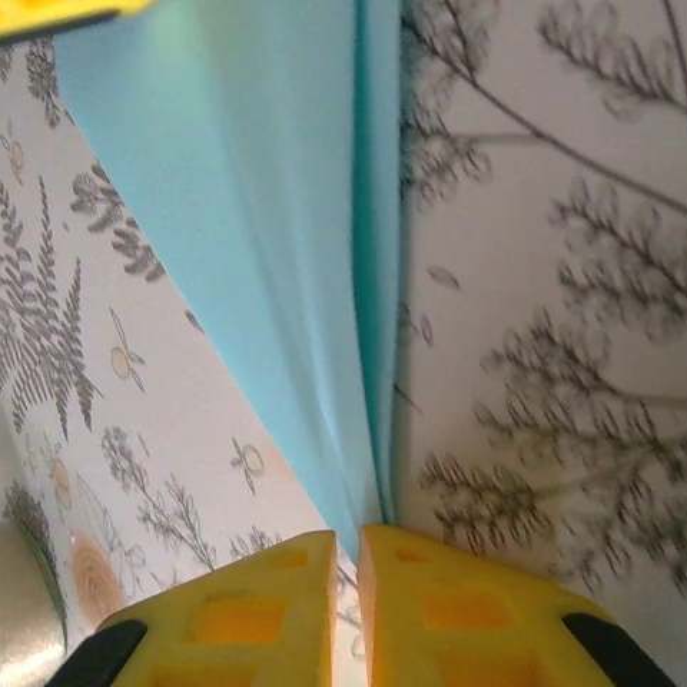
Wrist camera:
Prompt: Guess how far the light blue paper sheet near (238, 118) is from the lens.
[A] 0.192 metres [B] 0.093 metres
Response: [B]

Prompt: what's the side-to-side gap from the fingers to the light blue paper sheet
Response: 0.019 metres to the left

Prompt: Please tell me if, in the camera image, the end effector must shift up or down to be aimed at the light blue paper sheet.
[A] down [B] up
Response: [B]

